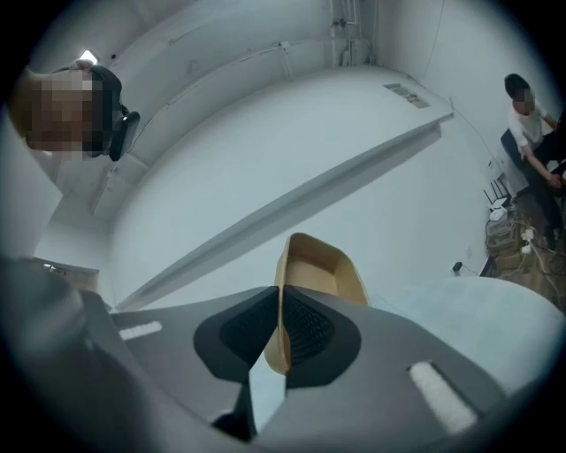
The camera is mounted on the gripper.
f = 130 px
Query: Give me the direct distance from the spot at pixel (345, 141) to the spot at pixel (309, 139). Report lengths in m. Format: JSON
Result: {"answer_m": 0.260}
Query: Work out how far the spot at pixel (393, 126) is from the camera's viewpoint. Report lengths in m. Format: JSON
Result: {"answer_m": 0.770}
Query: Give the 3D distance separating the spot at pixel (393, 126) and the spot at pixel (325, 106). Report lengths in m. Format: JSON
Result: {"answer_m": 0.622}
